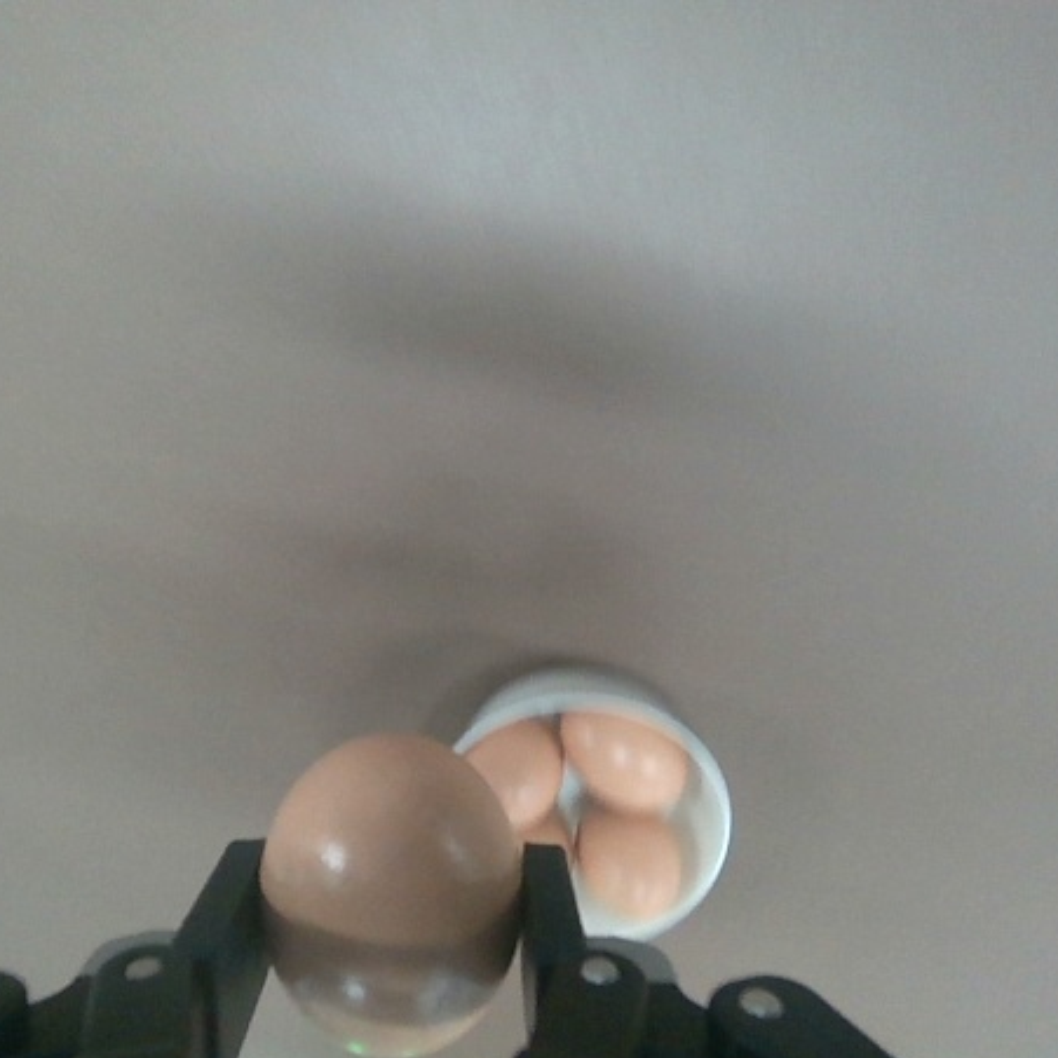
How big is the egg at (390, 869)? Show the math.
Actual size: about 4.8 cm
Opposite edges: (390, 735), (390, 1056)
Apparent size = 1056 - 735 = 321 px
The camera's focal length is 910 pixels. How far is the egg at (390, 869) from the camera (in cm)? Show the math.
Depth = focal length * actual size / apparent size = 910 * 4.8 / 321 = 13.6 cm
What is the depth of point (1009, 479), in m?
0.34
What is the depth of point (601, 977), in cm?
11.4
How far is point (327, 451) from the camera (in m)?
0.36
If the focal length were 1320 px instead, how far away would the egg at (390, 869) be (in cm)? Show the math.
Depth = focal length * actual size / apparent size = 1320 * 4.8 / 321 = 19.7 cm
